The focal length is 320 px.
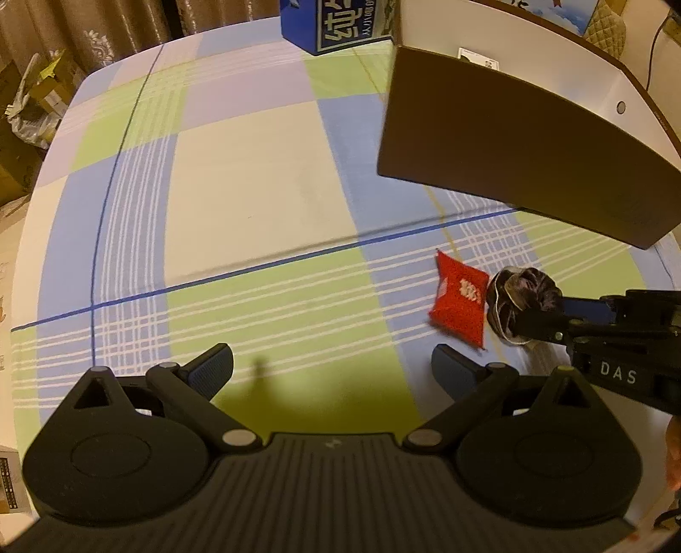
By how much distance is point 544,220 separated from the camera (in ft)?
0.80

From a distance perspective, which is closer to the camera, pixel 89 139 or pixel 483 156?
pixel 483 156

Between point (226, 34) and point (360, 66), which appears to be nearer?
point (360, 66)

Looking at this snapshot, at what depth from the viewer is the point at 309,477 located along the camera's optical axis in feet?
0.16

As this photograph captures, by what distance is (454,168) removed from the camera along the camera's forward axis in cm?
22.4

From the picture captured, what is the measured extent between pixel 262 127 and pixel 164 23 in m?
1.25

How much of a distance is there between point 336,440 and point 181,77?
43.7 cm

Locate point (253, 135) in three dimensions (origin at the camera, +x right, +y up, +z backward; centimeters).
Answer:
(-7.4, 12.6, -27.2)

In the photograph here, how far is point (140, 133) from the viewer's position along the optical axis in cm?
27.8

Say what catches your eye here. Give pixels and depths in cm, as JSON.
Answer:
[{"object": "table", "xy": [238, 179], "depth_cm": 25.0}, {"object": "blue carton", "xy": [340, 25], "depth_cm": 31.1}, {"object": "scrunchie", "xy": [516, 292], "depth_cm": 18.1}, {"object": "red packet", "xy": [460, 304], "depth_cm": 18.2}]

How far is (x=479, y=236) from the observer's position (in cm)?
23.4

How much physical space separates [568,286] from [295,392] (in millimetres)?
234

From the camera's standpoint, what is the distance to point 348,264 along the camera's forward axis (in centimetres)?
22.0

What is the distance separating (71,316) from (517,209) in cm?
39.6

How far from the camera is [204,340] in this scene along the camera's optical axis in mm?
195

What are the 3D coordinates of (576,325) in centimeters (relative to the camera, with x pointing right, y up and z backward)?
(13.1, -3.0, -13.2)

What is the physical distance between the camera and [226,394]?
0.594ft

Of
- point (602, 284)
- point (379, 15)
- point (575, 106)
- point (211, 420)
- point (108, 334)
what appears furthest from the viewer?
point (379, 15)
